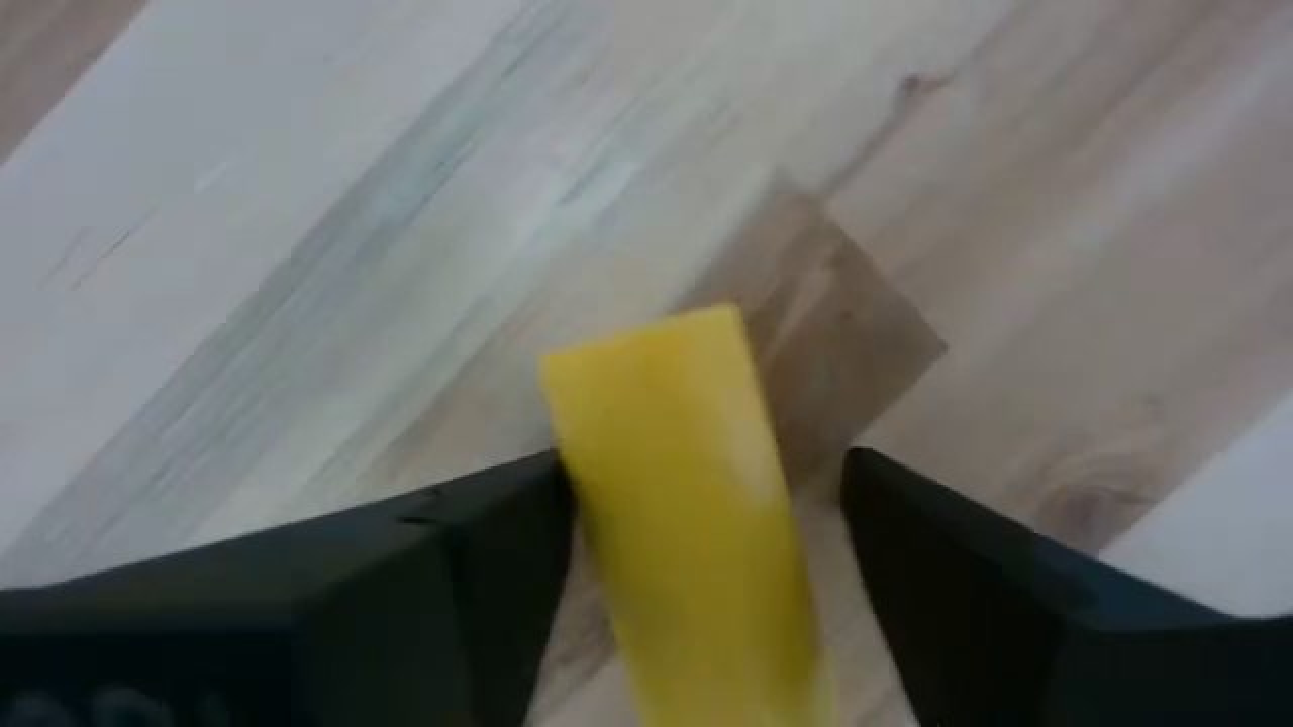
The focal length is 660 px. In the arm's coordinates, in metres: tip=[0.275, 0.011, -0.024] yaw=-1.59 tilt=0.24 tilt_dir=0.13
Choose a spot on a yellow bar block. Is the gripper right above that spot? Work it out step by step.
Yellow bar block: at (687, 503)
Where the gripper would land: (713, 483)
Error right in the picture ~ -0.005 m
Error up in the picture ~ 0.005 m, ignoring height (the point only appears below the landing spot because of the viewpoint)
Picture right, in the arm's axes = (cos(yaw), sin(yaw)) = (cos(-1.59), sin(-1.59)) = (-0.019, -1.000)
Picture up, in the arm's axes = (-sin(yaw), cos(yaw)) = (1.000, -0.019)
Move = error right * picture right + error up * picture up = -0.005 * (-0.019, -1.000) + 0.005 * (1.000, -0.019) = (0.005, 0.005) m
Goal = tip + move = (0.275, 0.011) + (0.005, 0.005) = (0.280, 0.016) m
Length of the move = sqrt(0.005**2 + 0.005**2) = 0.007 m
Lined up (within 0.02 m)? 0.007 < 0.02, so yes
